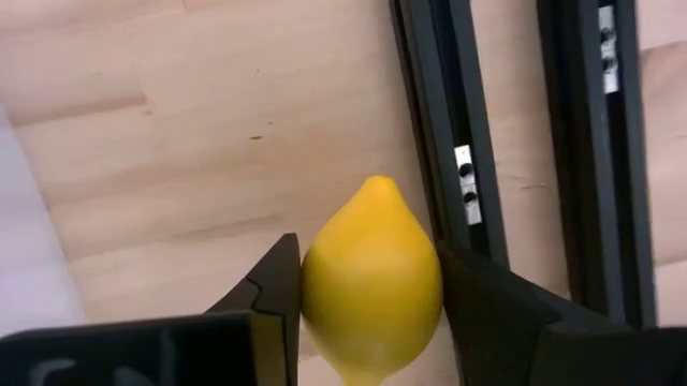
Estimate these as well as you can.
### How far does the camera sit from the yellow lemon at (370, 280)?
In camera coordinates, the yellow lemon at (370, 280) has a depth of 93mm.

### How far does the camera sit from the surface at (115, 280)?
In camera coordinates, the surface at (115, 280) has a depth of 131mm.

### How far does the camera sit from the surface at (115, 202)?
In camera coordinates, the surface at (115, 202) has a depth of 127mm.

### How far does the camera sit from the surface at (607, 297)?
In camera coordinates, the surface at (607, 297) has a depth of 133mm.

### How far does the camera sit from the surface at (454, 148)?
In camera coordinates, the surface at (454, 148) has a depth of 120mm.

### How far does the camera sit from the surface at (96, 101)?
In camera coordinates, the surface at (96, 101) has a depth of 121mm.

